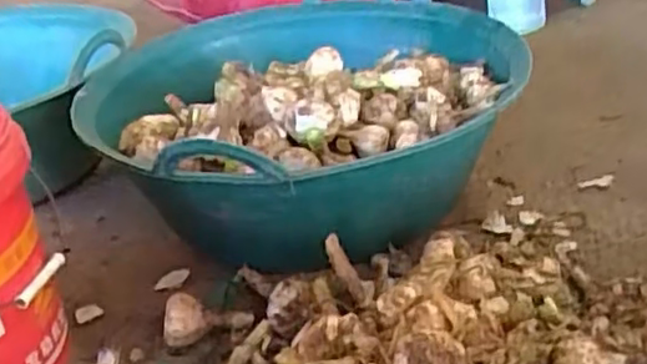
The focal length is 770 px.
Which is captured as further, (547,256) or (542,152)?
(542,152)

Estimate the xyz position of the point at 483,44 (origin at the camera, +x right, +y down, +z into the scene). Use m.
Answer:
(0.220, -0.190, 1.057)

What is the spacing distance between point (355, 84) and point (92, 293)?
40.4 cm

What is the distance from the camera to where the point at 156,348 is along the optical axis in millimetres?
807

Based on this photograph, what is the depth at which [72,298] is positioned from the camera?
914 millimetres

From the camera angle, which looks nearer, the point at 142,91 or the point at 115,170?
the point at 142,91

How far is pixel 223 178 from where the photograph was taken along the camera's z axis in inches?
29.66

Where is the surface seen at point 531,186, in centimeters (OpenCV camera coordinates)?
(27.8, 0.6, 102.7)

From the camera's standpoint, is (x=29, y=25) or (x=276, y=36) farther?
(x=29, y=25)

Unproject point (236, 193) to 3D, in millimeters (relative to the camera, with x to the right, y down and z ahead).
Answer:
(-89, 12, 787)

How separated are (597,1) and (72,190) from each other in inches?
46.89

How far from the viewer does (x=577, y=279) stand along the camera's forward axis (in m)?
0.82

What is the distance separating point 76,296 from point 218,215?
22.3 centimetres

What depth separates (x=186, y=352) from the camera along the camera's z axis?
0.80m

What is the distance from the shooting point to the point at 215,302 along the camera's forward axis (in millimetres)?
867

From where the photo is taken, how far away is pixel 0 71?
1.39 metres

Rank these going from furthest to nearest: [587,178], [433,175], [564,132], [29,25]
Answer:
[29,25], [564,132], [587,178], [433,175]

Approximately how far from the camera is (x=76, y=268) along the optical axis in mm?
956

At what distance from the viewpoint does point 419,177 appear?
0.81 m

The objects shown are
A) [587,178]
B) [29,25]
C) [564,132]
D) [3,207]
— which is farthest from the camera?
[29,25]

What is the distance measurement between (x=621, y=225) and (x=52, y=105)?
30.11 inches

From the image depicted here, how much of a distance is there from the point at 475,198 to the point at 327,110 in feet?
0.97

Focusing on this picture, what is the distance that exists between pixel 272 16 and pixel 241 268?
1.546ft
